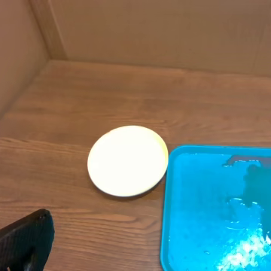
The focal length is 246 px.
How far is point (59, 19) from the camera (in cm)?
79.9
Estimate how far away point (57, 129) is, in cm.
67.0
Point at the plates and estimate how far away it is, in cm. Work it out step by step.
Pixel: (127, 160)
Edges: (87, 161), (168, 161)
Size in the image = 168 - 87 = 81 px
Actual size ~ 18.8 cm
Distance from the camera = focal length * actual size / size in the image = 246 * 18.8 / 81 = 57.1 cm
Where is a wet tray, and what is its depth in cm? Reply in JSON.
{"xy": [193, 188], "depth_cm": 54.4}
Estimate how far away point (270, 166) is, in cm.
58.0
